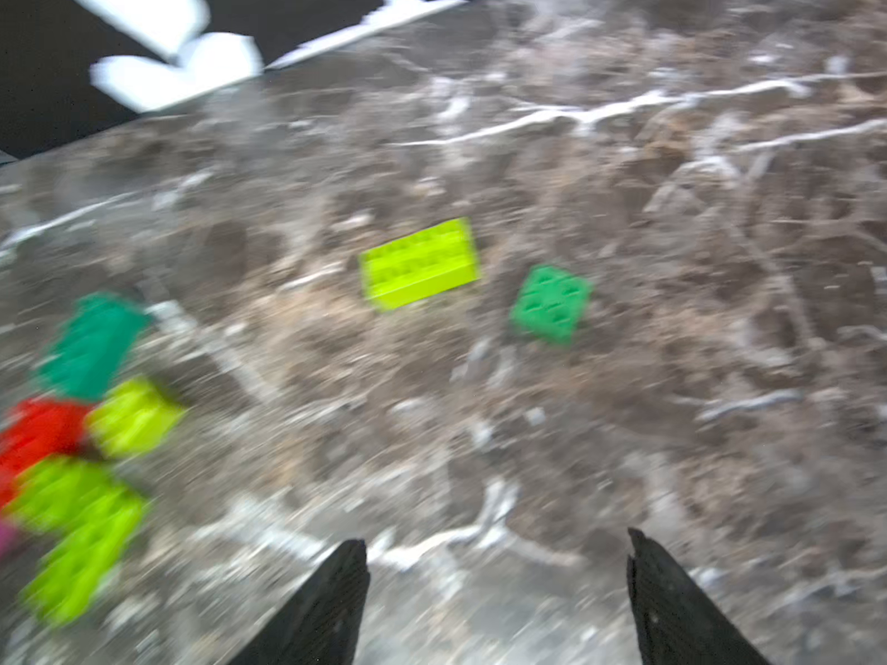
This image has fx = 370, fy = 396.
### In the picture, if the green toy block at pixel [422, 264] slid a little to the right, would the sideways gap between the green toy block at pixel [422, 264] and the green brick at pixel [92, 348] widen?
yes

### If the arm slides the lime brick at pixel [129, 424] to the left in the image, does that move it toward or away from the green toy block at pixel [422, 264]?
away from

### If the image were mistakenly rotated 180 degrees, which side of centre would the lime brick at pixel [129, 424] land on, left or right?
right

